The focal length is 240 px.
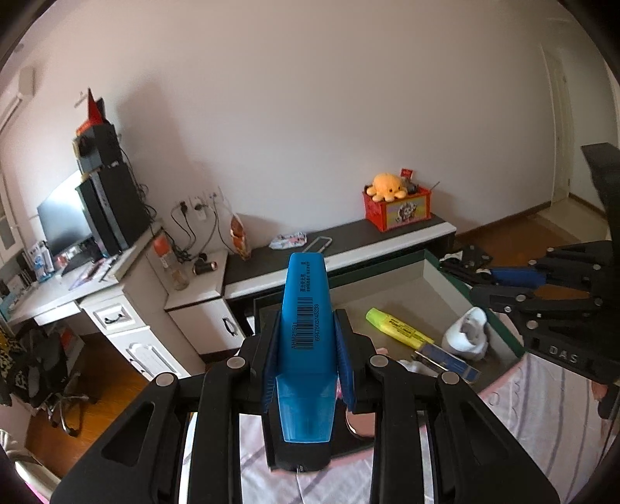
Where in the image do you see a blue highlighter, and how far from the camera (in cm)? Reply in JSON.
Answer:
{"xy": [304, 310], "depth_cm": 10.8}

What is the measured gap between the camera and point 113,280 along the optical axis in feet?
2.086

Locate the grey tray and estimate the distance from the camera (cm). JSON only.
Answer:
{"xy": [434, 283], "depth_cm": 33.2}

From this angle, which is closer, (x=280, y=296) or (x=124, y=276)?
(x=280, y=296)

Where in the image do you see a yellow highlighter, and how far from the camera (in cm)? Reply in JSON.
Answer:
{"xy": [399, 329], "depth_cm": 27.5}

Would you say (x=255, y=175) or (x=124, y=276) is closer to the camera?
(x=124, y=276)

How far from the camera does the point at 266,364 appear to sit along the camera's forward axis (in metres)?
0.077

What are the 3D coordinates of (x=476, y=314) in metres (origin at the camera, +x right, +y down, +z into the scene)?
(0.201, 0.070, 0.219)

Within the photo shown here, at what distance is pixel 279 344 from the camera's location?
0.096 metres

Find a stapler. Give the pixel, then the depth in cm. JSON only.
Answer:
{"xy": [445, 358], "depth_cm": 19.9}

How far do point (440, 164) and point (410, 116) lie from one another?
37.3cm

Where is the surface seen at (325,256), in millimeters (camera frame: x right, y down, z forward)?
(98, 5, 1056)

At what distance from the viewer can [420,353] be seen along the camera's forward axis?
0.705 ft

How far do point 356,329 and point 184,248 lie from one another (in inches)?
44.72

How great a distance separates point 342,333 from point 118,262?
949 mm

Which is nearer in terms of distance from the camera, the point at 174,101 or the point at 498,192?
the point at 174,101

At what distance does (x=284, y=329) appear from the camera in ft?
0.332

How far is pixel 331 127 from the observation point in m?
1.052

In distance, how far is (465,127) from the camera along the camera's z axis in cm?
114.2

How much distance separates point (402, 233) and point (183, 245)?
1133 mm

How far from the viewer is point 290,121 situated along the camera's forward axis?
100.6 cm
